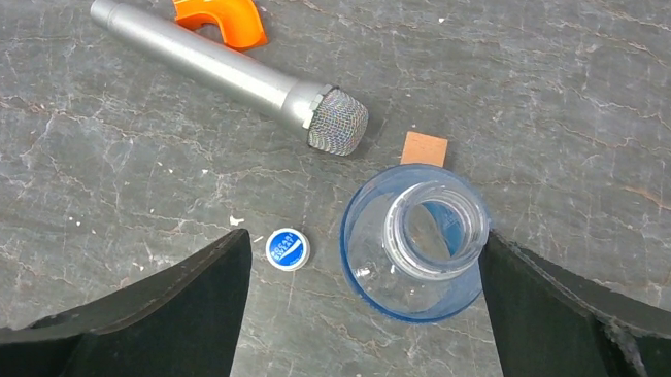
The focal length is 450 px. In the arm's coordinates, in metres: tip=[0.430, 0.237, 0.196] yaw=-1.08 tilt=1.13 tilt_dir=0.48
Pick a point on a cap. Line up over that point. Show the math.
Cap: pixel (289, 251)
Spot straight below the gripper: (364, 238)
Offset right in the picture ≈ -0.051 m
Offset up in the picture ≈ 0.011 m (measured in the arm's xy plane; from this camera angle, the point appears below the landing spot)
Picture right, in the arm's axes = (cos(yaw), sin(yaw)) = (cos(-1.08), sin(-1.08)) = (0.471, -0.882)
Picture up, in the arm's axes = (-sin(yaw), cos(yaw)) = (0.882, 0.471)
Move = offset right × picture right + offset up × picture up = -0.051 × (0.471, -0.882) + 0.011 × (0.882, 0.471) = (-0.014, 0.050) m
Target = tip + move = (0.430, 0.237) + (-0.014, 0.050) = (0.416, 0.287) m
Length of the move = √((-0.014)² + 0.050²) = 0.052 m
Lined up to begin with (within 0.02 m)? 0.052 ≥ 0.02, so no
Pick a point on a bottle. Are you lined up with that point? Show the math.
Bottle: pixel (440, 210)
Spot straight below the gripper: (364, 238)
Offset right in the picture ≈ 0.024 m
Offset up in the picture ≈ 0.007 m
Picture right, in the arm's axes = (cos(yaw), sin(yaw)) = (cos(-1.08), sin(-1.08)) = (0.471, -0.882)
Picture up, in the arm's axes = (-sin(yaw), cos(yaw)) = (0.882, 0.471)
Move = offset right × picture right + offset up × picture up = 0.024 × (0.471, -0.882) + 0.007 × (0.882, 0.471) = (0.017, -0.018) m
Target = tip + move = (0.430, 0.237) + (0.017, -0.018) = (0.447, 0.219) m
Length of the move = √(0.017² + (-0.018)²) = 0.025 m
Lined up (within 0.02 m)? 0.025 ≥ 0.02, so no
